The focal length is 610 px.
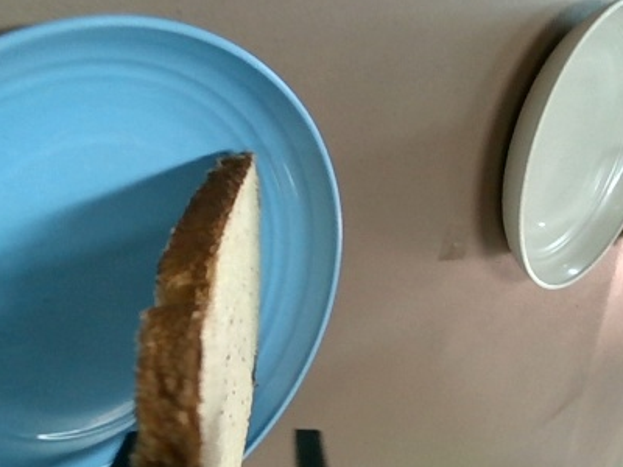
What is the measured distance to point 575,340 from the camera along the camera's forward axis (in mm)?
584

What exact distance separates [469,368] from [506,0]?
0.253 m

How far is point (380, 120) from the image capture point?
298 mm

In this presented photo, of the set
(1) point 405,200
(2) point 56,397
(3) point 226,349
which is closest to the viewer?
(3) point 226,349

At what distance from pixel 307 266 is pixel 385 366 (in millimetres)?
133

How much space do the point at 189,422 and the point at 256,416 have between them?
0.160 meters

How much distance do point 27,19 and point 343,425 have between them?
280 mm

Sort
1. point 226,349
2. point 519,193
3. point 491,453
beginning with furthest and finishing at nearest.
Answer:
point 491,453, point 519,193, point 226,349

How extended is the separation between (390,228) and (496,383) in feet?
0.747

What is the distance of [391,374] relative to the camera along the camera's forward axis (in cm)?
37.9

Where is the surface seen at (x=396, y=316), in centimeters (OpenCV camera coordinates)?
(5.0, 5.0, 36.3)

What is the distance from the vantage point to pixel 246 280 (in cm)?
18.3

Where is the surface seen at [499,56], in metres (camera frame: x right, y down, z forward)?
(0.105, -0.100, 0.349)

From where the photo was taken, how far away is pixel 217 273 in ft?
0.436

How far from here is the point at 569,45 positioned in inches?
14.15

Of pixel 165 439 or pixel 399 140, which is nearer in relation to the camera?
pixel 165 439

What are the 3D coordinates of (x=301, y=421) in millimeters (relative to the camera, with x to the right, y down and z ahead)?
(-6, 103, 332)

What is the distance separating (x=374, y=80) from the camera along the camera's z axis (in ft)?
0.940

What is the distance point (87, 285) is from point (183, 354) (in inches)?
4.35

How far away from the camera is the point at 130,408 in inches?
9.26

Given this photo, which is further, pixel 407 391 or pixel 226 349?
pixel 407 391

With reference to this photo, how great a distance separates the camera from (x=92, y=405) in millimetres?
223
